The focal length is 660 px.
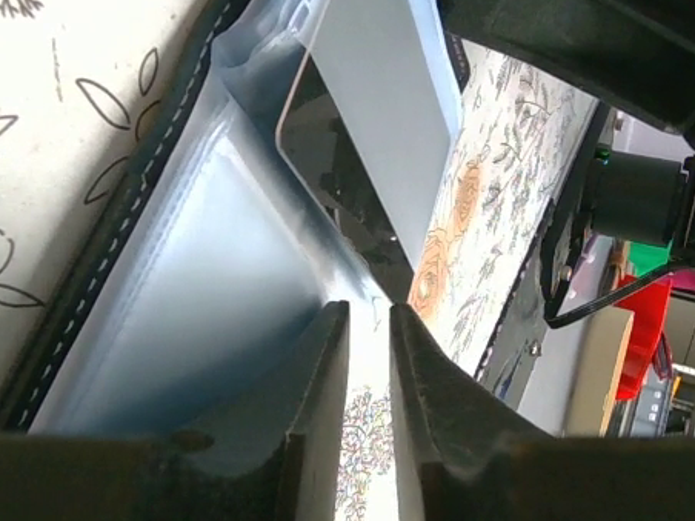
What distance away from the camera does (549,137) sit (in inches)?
14.44

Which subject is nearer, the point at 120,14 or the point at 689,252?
the point at 120,14

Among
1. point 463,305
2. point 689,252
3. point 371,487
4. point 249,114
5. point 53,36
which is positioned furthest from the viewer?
point 689,252

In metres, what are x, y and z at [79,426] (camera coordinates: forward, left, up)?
(0.091, 0.036, -0.022)

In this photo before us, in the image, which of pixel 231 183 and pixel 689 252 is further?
pixel 689 252

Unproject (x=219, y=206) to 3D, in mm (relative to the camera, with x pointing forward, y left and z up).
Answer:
(105, 20, 9)

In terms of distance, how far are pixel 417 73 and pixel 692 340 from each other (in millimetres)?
5143

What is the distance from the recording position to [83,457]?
0.111 feet

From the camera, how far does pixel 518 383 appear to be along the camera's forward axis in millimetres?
430

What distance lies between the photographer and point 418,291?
0.753ft

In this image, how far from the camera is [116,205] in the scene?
96 mm

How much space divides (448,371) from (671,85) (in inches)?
5.23

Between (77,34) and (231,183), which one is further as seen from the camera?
(231,183)

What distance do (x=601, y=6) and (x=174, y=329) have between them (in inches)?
5.46

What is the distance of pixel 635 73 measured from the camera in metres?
0.183

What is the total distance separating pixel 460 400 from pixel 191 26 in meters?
0.069

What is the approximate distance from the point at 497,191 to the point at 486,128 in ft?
0.149

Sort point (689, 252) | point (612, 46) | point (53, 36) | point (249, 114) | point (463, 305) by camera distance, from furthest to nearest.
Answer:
point (689, 252) → point (463, 305) → point (612, 46) → point (249, 114) → point (53, 36)

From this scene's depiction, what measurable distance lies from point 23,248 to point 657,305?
936 millimetres

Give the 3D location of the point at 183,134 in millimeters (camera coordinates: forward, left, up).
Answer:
(98, 24, 19)

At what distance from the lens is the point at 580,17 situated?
0.171 m

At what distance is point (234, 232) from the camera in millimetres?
110

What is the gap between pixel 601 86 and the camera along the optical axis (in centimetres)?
18.0
